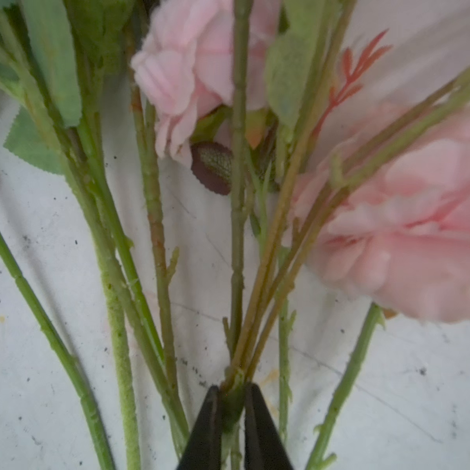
Q: If a bug swapped left and right in a detector, which object would it wrongly call the left one, the stem @ (372, 320) or the pink bloom @ (181, 64)?
A: the stem
Q: Trading the positions of the stem @ (372, 320) and the pink bloom @ (181, 64), which of them, the stem @ (372, 320) or the pink bloom @ (181, 64), moves to the right?
A: the pink bloom
